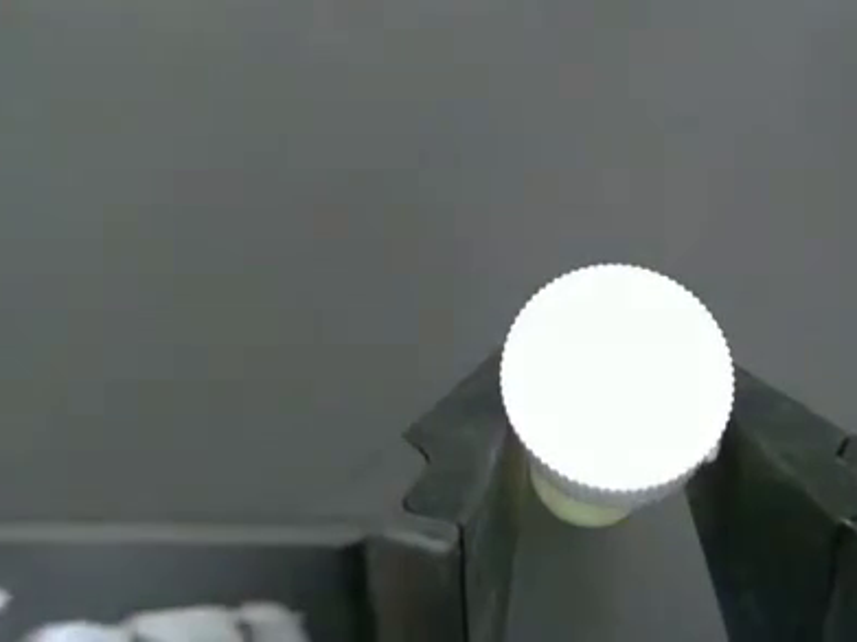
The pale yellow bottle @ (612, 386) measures 2.7cm across.
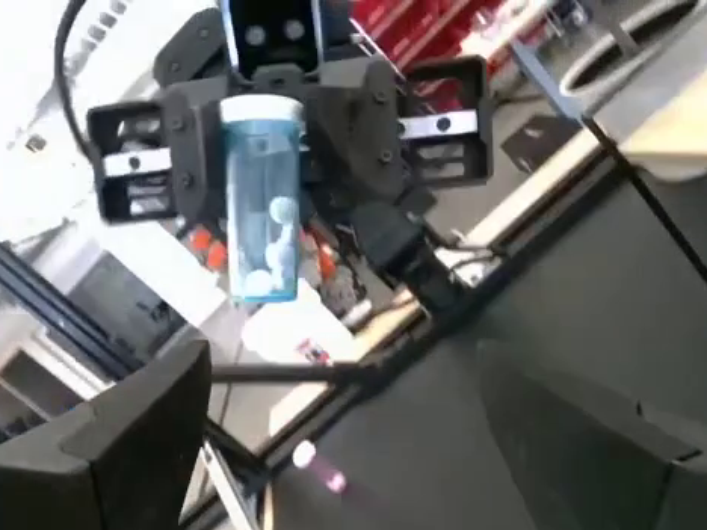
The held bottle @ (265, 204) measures 2.3cm across.
